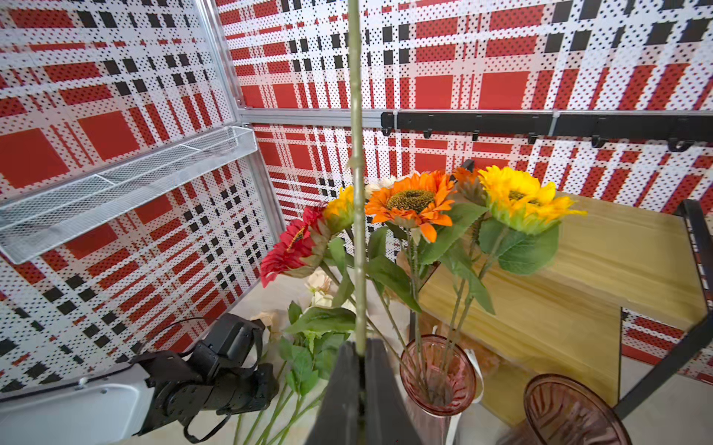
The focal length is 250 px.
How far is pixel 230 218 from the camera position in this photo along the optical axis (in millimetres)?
751

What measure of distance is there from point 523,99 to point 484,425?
54.4cm

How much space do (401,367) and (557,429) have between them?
20.0 centimetres

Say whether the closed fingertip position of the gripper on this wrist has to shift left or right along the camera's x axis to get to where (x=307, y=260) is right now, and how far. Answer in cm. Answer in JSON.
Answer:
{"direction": "left", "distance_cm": 4.8}

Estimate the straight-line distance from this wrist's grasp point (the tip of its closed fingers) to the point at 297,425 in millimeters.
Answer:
520

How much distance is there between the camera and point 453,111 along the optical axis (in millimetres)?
448

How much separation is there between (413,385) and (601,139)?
0.407 metres

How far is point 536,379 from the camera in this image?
31.7cm

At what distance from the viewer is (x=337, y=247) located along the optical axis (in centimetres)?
23.6

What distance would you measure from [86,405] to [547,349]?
1.868 ft

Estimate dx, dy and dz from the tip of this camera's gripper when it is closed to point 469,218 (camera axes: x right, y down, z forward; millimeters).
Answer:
(110, -51, 154)

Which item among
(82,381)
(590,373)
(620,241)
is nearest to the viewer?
(82,381)

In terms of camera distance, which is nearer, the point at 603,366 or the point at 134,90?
the point at 603,366

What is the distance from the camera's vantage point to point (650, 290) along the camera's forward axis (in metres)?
0.250

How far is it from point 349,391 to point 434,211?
0.174 metres

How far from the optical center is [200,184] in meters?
0.651

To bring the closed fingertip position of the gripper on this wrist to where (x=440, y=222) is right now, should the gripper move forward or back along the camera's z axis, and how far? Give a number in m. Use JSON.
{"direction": "forward", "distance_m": 0.126}

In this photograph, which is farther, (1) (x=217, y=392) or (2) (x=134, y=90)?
(2) (x=134, y=90)

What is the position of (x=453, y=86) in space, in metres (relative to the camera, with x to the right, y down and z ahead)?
(0.171, -0.222, 0.449)

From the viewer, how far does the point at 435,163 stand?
21.49 inches

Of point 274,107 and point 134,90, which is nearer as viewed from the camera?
point 134,90

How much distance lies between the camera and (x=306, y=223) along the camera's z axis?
23.8 centimetres

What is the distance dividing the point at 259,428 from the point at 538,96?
75.1 centimetres

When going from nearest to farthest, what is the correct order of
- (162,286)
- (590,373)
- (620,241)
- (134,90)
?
(620,241), (590,373), (134,90), (162,286)

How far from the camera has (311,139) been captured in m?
0.656

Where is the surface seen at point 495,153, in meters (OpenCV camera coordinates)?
(0.263, -0.117, 0.482)

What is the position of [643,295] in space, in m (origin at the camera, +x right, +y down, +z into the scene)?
(0.283, 0.071, 0.247)
